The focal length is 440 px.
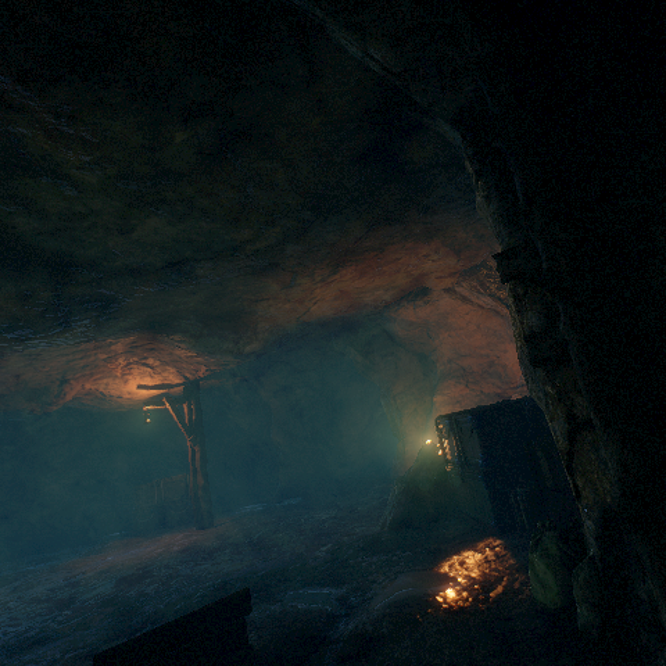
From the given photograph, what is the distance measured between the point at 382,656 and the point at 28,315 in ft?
21.6

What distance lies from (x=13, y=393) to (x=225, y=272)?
33.4ft

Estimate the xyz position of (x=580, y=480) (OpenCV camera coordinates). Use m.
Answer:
(1.90, 1.12, 3.35)

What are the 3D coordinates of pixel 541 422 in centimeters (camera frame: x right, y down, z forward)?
(342, 144, 711)

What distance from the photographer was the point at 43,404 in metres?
14.5

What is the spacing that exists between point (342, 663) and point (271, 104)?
202 inches

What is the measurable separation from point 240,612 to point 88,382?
1223 cm

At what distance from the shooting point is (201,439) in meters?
15.5

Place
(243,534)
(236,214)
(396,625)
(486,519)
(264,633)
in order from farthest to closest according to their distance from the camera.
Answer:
1. (243,534)
2. (486,519)
3. (236,214)
4. (264,633)
5. (396,625)

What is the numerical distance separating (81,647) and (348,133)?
7.37 metres

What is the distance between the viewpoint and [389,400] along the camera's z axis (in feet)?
48.2

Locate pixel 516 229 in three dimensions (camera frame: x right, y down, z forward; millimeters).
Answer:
(1659, -934, 3809)

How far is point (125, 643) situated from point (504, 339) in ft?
33.7

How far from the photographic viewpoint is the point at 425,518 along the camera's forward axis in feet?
27.6

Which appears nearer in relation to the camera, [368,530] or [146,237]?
[146,237]

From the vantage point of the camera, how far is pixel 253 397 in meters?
20.3

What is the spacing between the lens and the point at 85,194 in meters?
5.05

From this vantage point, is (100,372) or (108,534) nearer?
(100,372)

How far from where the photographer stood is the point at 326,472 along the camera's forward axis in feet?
60.5

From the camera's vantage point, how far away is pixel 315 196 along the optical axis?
5.74 m

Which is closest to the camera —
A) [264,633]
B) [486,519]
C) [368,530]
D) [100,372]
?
[264,633]

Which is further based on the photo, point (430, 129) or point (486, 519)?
point (486, 519)

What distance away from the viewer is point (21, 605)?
9910 millimetres
